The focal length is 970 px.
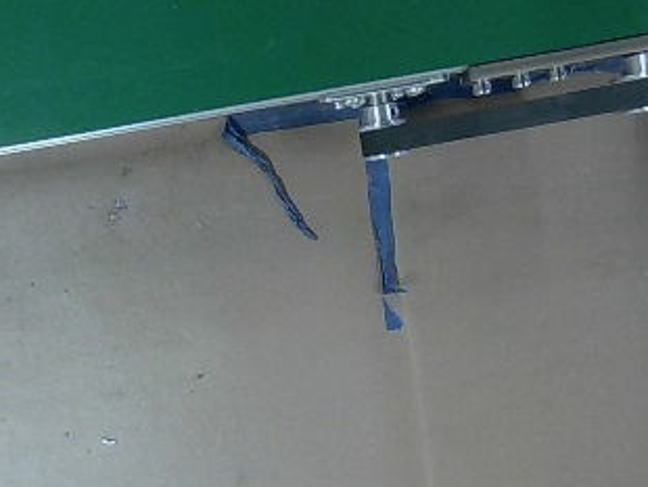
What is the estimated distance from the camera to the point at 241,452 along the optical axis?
0.448m

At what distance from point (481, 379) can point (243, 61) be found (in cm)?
18.4

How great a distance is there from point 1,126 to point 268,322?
0.146 m

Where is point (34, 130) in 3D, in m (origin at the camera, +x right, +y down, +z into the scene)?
(-0.107, -0.041, 0.364)

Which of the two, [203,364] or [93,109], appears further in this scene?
[203,364]

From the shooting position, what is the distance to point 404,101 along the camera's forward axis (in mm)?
386

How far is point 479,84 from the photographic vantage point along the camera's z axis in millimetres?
369

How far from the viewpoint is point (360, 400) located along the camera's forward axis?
44.6cm

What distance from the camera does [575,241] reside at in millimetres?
441

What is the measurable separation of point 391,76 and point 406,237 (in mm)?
98

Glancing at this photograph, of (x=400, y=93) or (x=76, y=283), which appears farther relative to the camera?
(x=76, y=283)

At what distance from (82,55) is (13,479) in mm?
207

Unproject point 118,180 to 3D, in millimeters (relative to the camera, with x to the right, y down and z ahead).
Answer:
(-92, -28, 437)

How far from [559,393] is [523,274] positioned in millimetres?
59

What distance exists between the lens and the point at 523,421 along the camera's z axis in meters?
0.448

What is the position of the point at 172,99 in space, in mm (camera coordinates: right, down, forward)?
(-56, -53, 364)

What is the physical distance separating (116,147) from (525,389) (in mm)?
216

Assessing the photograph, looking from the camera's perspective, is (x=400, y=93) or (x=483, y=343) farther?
(x=483, y=343)

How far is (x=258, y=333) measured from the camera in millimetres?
443

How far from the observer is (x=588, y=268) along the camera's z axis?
1.451 ft

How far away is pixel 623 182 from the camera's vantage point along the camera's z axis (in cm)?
43.9
